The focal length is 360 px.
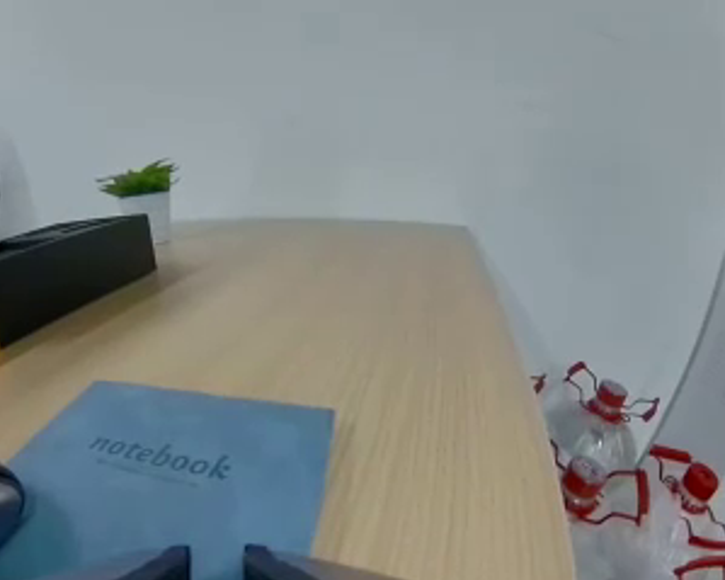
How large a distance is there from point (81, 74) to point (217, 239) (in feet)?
2.574

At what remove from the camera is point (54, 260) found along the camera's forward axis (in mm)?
277

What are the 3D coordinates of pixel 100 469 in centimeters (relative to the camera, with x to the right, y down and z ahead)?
(-10.2, 7.1, 10.9)

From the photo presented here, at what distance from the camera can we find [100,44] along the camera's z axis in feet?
2.604

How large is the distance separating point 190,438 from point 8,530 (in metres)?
0.083

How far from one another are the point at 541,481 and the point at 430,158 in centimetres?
73.7

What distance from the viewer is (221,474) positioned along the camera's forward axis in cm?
12.2

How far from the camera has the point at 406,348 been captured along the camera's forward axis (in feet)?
0.894

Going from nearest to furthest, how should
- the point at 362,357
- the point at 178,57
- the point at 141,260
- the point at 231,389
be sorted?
1. the point at 231,389
2. the point at 362,357
3. the point at 141,260
4. the point at 178,57

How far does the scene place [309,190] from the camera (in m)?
0.864

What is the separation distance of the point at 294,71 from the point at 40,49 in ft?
2.861

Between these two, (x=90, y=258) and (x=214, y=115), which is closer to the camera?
(x=90, y=258)

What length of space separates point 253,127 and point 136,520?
2.917 feet

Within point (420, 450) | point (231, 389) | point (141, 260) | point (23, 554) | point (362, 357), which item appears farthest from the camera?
point (141, 260)

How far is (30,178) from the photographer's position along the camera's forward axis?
0.963 m

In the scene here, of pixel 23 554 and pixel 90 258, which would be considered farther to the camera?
pixel 90 258

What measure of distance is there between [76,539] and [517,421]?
0.222m

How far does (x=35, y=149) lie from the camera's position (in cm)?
92.2

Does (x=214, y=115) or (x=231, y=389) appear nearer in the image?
(x=231, y=389)

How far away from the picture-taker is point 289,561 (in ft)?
0.287

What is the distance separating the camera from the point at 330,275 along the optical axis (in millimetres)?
439

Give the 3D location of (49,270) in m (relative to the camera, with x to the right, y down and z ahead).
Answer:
(-0.293, -0.034, 0.272)

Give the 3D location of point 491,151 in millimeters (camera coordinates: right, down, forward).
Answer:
(265, -277, 781)
